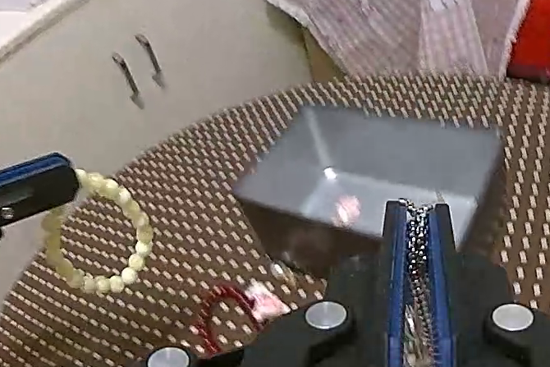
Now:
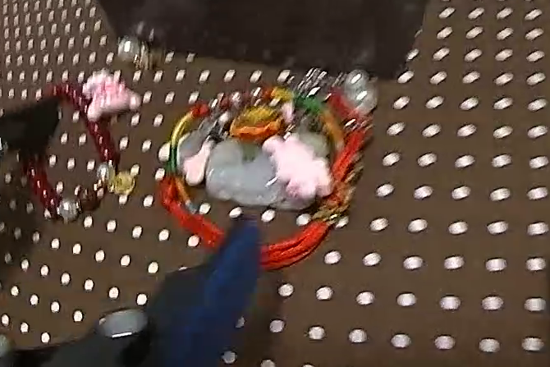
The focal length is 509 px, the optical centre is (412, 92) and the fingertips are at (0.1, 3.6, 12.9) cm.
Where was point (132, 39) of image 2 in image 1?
[281, 264]
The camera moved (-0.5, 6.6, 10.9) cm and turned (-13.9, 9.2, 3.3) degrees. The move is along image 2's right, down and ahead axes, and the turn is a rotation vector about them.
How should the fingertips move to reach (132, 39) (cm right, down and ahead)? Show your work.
In image 1: (281, 264)
Lens distortion: too large to triangulate
Depth by eye ≈ 20.4 cm
Right of the camera ≈ -12.7 cm
Down from the camera ≈ -2.4 cm
From the fingertips = (right, down, depth) - fingertips = (-12.7, -2.4, 20.4) - (0.1, 3.6, 12.9) = (-12.8, -6.0, 7.5) cm
Is that point where the fingertips would close? no
